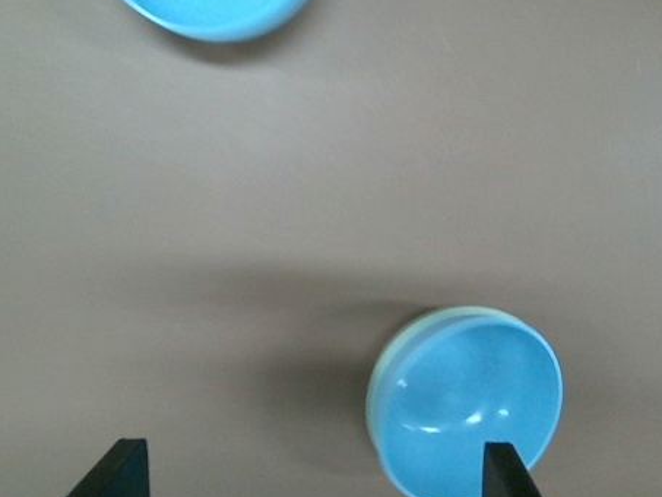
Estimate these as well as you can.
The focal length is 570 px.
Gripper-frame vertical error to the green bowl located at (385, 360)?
Down 3.9 cm.
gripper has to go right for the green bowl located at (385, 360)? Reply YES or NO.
YES
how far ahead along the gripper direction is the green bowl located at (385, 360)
Approx. 21.9 cm.
